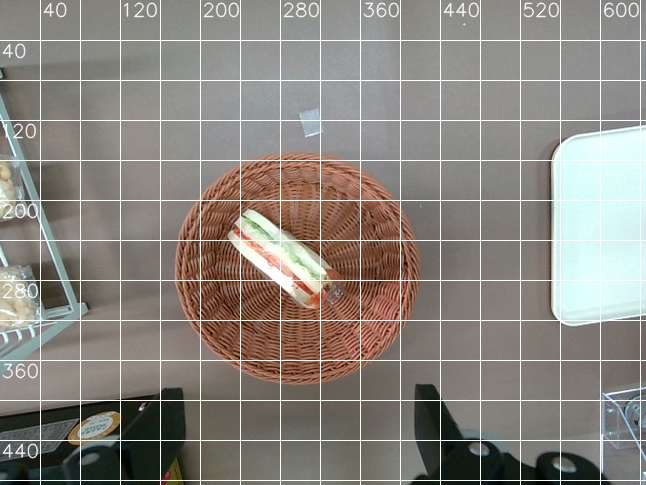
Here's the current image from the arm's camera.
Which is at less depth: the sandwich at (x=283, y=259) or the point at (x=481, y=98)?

the sandwich at (x=283, y=259)

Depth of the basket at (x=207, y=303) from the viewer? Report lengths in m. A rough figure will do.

0.49 m

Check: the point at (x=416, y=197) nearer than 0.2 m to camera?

no

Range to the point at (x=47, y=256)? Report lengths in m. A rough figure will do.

0.51 m

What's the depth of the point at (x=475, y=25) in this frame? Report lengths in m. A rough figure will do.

0.46 m

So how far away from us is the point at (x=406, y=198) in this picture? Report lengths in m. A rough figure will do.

0.51 m

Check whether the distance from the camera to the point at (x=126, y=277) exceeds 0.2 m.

yes

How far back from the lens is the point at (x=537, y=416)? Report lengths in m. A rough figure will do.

0.60 m

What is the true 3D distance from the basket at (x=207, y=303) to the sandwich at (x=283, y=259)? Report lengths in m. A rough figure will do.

0.14 m

